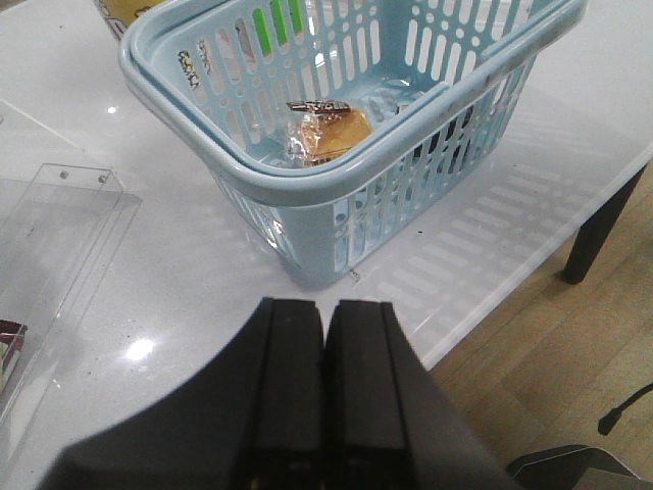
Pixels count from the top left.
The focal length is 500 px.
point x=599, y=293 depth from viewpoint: 119cm
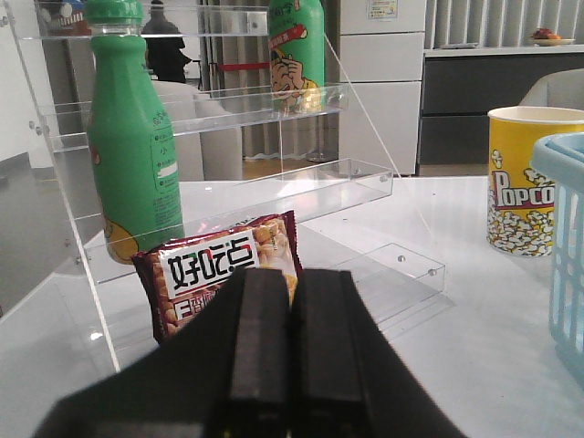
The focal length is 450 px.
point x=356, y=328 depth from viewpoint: 9cm
